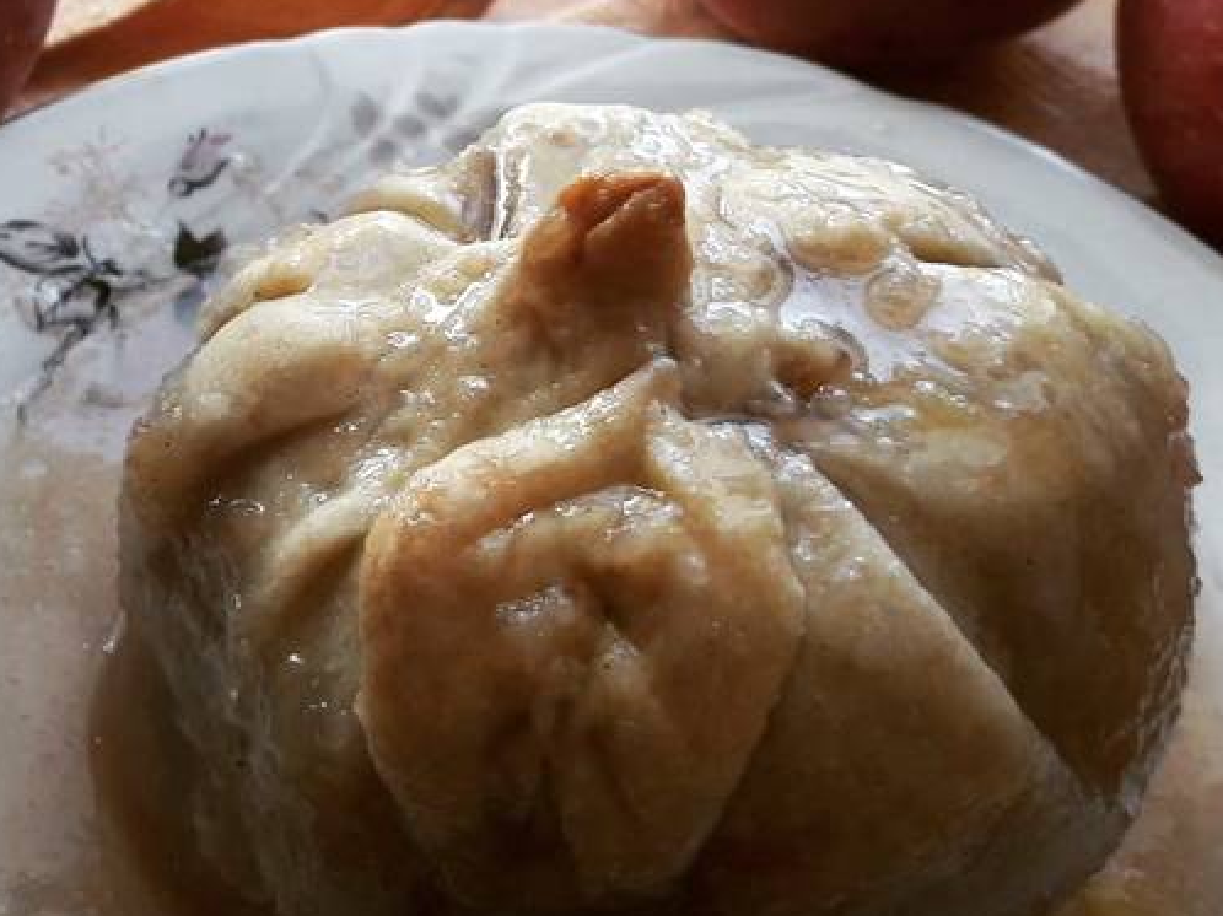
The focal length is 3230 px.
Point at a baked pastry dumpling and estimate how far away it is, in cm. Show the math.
Pixel: (661, 563)
Endpoints: (124, 563), (1192, 563)
Apparent size = 1192 - 124 = 1068 px
Physical size ~ 10.8 cm
Distance from the camera = focal length * physical size / apparent size = 3230 * 10.8 / 1068 = 32.7 cm
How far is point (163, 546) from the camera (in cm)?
34.5
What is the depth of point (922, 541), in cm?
32.4
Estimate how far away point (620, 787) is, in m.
0.313
